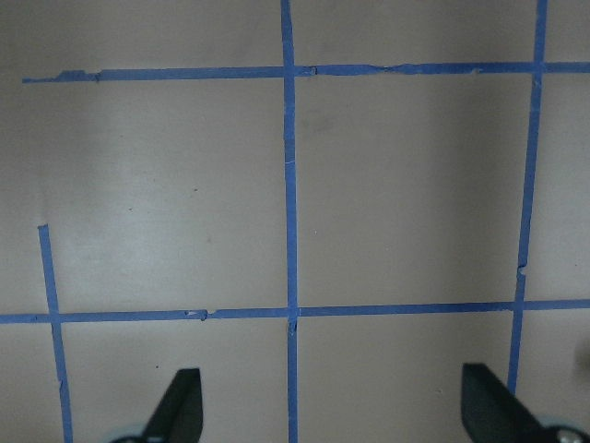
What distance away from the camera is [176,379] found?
137mm

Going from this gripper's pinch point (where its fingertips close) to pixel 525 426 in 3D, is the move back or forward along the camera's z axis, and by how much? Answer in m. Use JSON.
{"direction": "back", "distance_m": 0.051}

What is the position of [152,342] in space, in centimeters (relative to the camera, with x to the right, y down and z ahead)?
(-15.2, 12.8, 45.3)

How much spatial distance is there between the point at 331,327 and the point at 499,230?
0.20 meters

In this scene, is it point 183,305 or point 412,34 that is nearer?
point 412,34

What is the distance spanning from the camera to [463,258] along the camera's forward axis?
442 millimetres

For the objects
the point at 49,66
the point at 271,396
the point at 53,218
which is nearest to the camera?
the point at 49,66

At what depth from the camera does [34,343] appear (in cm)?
45.0

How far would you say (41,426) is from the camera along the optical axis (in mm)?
468

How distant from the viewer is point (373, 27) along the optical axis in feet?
1.31

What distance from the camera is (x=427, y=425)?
18.75 inches

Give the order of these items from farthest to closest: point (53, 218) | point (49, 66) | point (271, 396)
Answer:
1. point (271, 396)
2. point (53, 218)
3. point (49, 66)

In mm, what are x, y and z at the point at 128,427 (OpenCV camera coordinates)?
(-185, 227, 470)

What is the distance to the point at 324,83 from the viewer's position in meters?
0.41

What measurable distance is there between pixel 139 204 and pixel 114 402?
22.1 centimetres

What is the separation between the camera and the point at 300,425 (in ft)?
1.55

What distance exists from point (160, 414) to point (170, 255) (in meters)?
0.33

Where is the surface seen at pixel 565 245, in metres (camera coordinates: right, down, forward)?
(0.277, 0.024, 0.441)

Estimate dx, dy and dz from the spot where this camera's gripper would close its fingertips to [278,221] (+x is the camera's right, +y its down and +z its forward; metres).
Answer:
(-0.030, -0.058, 0.271)

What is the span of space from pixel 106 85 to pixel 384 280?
33.3 cm

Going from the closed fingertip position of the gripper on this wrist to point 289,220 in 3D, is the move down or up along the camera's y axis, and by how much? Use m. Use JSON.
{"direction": "up", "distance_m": 0.059}

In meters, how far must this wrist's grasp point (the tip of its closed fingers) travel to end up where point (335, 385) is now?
0.33

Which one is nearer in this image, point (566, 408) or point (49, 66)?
point (49, 66)

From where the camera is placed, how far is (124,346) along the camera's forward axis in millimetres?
453

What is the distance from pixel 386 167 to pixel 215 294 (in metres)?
0.22

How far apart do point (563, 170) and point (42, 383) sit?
58.6 cm
